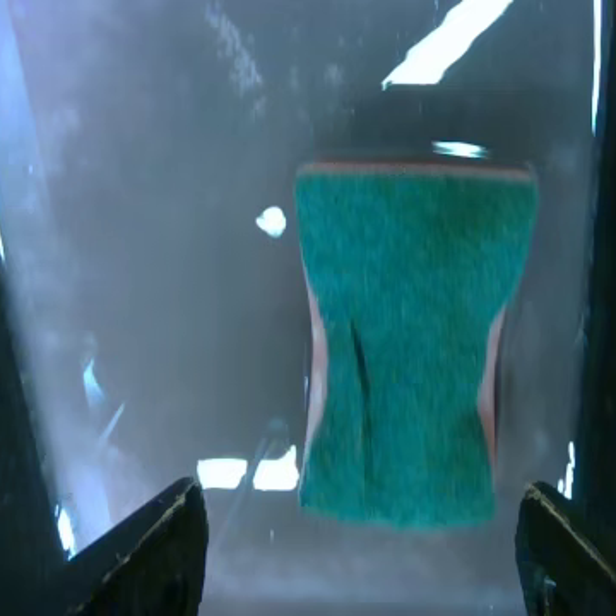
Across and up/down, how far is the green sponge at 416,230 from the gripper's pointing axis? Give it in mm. Right 12 mm and up 35 mm
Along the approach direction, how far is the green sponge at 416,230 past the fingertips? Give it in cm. 4.7 cm
